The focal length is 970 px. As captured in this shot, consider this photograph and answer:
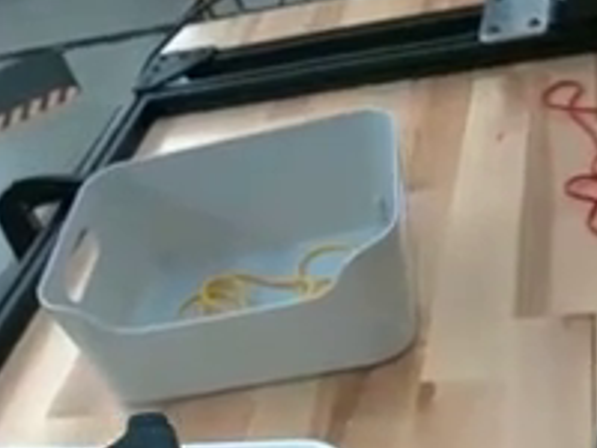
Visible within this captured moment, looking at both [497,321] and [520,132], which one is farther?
[520,132]

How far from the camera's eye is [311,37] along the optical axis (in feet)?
2.706

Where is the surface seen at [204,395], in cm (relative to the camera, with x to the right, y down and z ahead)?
(-5.2, 9.5, 52.8)

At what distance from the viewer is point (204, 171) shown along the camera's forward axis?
0.599m

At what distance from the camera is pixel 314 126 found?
1.896 ft

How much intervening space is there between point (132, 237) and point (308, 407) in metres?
0.178

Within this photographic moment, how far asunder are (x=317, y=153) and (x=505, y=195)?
11.9cm

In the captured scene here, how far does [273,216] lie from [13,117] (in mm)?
2725

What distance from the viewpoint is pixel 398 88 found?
74.7cm

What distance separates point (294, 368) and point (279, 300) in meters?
0.077

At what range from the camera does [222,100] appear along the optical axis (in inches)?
31.48

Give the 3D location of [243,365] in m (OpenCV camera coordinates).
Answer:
(-0.029, 0.075, 0.509)

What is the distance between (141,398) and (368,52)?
365mm

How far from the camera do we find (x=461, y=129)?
673mm

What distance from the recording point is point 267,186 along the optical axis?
0.600 metres

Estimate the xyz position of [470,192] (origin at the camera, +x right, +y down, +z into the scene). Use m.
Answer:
(0.108, -0.019, 0.611)

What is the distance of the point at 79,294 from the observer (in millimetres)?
553

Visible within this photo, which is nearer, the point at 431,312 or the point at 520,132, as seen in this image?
the point at 431,312

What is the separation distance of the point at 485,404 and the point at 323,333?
0.088m

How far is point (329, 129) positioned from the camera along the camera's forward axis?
0.576 meters
